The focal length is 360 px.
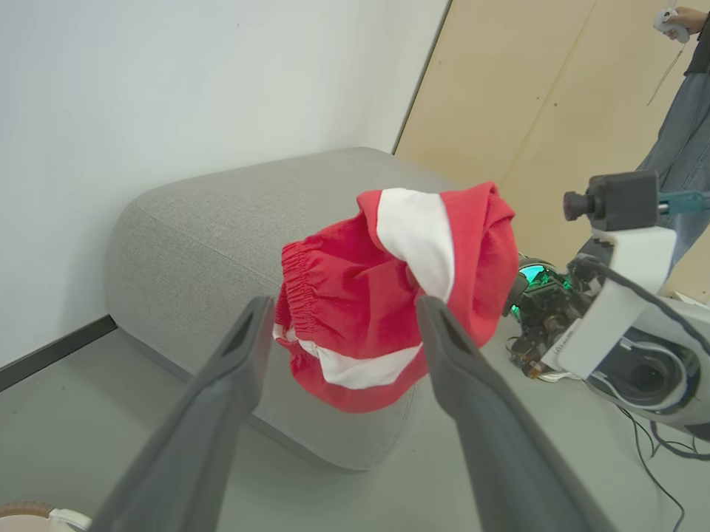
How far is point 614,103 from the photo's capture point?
153.7 centimetres

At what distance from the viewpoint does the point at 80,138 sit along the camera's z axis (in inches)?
19.15

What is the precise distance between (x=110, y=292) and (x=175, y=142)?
0.28 metres

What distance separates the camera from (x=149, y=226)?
20.83 inches

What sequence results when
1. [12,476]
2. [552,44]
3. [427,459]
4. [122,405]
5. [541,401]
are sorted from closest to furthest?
1. [12,476]
2. [122,405]
3. [427,459]
4. [541,401]
5. [552,44]

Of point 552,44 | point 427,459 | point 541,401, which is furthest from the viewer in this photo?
point 552,44

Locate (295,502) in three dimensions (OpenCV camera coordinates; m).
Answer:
(-0.095, 0.379, 0.580)

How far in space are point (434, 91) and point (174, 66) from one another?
1.47 metres

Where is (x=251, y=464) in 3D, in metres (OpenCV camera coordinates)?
(-0.173, 0.331, 0.605)

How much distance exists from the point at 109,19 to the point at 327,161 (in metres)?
0.55

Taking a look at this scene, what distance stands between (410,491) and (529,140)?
1628mm

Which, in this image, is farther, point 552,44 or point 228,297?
point 552,44

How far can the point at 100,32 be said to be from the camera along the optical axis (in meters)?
0.44

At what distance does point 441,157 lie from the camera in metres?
1.86

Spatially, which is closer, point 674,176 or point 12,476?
point 12,476

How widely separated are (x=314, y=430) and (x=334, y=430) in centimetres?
3.2

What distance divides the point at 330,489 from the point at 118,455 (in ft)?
1.12

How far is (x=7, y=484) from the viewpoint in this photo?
1.520ft

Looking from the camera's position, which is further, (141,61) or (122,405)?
(122,405)

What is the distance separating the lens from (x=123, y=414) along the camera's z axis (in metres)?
0.60

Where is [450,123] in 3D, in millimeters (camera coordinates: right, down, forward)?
(477, -709, 1782)

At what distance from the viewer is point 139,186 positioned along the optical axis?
617mm

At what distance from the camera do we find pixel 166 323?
551 millimetres
